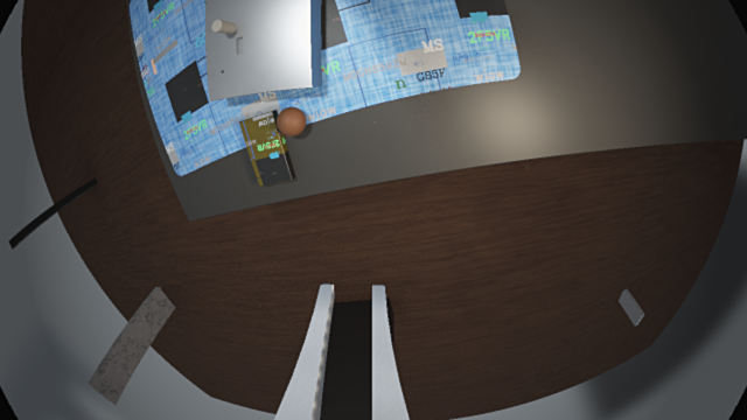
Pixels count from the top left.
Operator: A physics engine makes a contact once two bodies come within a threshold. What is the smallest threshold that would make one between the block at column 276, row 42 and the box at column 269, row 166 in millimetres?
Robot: 25
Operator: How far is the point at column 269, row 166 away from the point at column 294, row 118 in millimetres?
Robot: 84
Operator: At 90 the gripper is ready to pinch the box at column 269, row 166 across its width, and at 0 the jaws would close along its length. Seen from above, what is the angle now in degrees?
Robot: 80
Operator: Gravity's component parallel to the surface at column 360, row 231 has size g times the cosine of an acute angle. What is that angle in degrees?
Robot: 90
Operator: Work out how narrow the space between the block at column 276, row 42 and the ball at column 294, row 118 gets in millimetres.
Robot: 22
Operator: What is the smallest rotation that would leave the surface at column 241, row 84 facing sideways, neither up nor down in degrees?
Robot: 90
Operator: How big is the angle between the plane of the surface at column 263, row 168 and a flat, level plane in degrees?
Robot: 0
